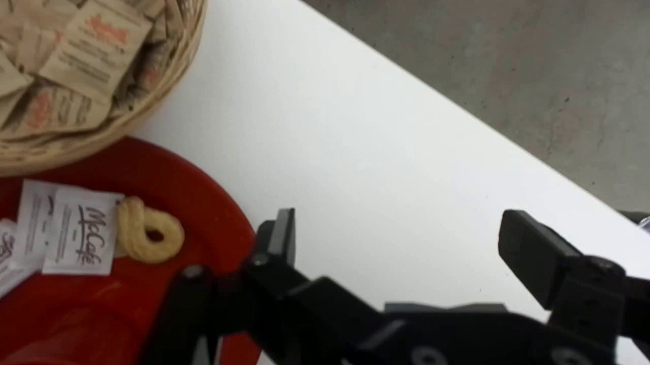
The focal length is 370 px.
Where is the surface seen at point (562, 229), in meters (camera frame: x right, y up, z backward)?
(0.250, -0.048, -0.395)

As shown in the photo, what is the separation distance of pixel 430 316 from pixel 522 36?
1725mm

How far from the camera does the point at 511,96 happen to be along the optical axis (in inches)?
59.38

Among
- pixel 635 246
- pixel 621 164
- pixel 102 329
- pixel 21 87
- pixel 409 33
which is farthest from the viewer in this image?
pixel 621 164

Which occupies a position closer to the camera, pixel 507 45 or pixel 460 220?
pixel 460 220

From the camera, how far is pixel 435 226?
364 millimetres

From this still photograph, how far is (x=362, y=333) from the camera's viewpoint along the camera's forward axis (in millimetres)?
80

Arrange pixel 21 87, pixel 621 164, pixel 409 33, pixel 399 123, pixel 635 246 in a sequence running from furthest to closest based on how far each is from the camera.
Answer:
pixel 621 164
pixel 409 33
pixel 635 246
pixel 399 123
pixel 21 87

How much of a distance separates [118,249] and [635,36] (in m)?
2.108

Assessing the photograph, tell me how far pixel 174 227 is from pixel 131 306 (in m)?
0.072

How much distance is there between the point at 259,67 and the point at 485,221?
263mm

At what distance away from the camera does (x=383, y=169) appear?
348 millimetres

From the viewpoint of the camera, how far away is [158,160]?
301mm

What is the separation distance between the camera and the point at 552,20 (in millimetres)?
1529

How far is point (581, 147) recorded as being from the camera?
159.1 cm

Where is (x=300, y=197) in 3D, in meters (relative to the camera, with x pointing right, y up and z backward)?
(-0.023, -0.012, -0.333)

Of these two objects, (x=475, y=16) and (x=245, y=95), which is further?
(x=475, y=16)

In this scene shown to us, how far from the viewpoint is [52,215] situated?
0.288m

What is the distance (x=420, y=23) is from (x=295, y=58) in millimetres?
1267

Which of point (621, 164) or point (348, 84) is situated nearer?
point (348, 84)

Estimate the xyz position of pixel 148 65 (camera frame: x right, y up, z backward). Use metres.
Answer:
(-0.128, 0.085, -0.267)

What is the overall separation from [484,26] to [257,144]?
1.463 m

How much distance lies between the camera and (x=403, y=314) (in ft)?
0.305
